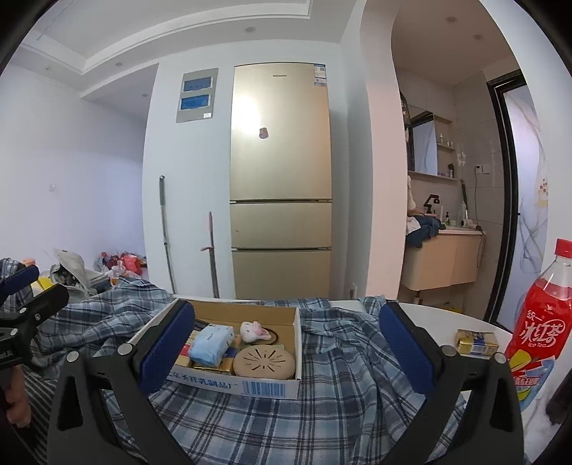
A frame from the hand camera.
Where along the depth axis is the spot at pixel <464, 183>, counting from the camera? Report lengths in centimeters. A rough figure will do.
Roughly 151 centimeters

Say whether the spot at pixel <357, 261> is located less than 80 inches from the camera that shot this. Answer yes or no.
Yes

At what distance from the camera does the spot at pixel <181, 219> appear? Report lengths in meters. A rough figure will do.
Roughly 1.62 meters

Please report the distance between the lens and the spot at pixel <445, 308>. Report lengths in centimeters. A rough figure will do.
Roughly 167 centimeters

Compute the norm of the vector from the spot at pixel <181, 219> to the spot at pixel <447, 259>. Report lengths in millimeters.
Roughly 2030 millimeters

